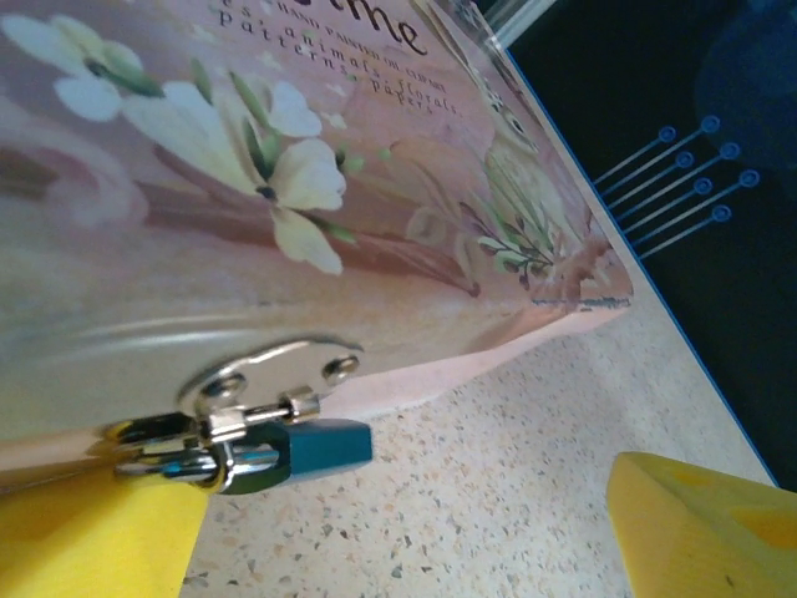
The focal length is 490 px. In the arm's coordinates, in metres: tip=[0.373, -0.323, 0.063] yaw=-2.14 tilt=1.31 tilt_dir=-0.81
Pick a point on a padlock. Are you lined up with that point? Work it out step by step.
Padlock: at (268, 452)
Going straight down, the gripper lands at: (269, 534)
Offset right in the image: about -0.028 m
Offset up in the image: about -0.004 m
Image right, in the arm's axes = (cos(yaw), sin(yaw)) = (cos(-2.14), sin(-2.14)) = (-0.539, -0.842)
Image up, in the arm's axes = (-sin(yaw), cos(yaw)) = (0.842, -0.539)
Move = offset right * image right + offset up * image up = -0.028 * (-0.539, -0.842) + (-0.004) * (0.842, -0.539) = (0.012, 0.026) m
Target = tip + move = (0.373, -0.323) + (0.012, 0.026) = (0.385, -0.297) m
Distance to move = sqrt(0.012^2 + 0.026^2) = 0.029 m
Lined up (within 0.02 m)? 0.029 >= 0.02, so no
